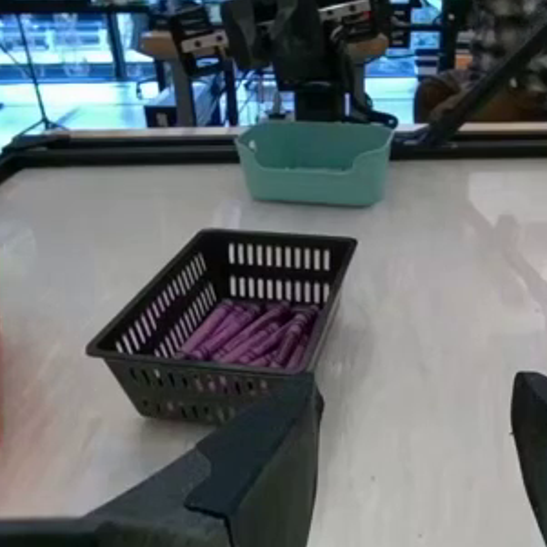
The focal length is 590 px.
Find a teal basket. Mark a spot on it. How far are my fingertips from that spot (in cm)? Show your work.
Where the fingertips would meet: pixel (416, 402), depth ≈ 11.0 cm
Teal basket: pixel (329, 149), depth ≈ 67.8 cm
Ahead = object depth - fingertip depth = 67.8 - 11.0 = 56.8 cm
Right of the fingertips ≈ -4.7 cm
Down from the fingertips ≈ -19.1 cm
Straight-line distance = sqrt(ahead^2 + right^2 + down^2) = sqrt(56.8^2 + (-4.7)^2 + (-19.1)^2) = 60.1 cm
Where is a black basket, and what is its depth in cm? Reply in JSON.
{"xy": [244, 266], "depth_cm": 43.3}
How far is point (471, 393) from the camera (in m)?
0.36
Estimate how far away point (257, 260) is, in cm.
43.1
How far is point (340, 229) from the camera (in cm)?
57.4
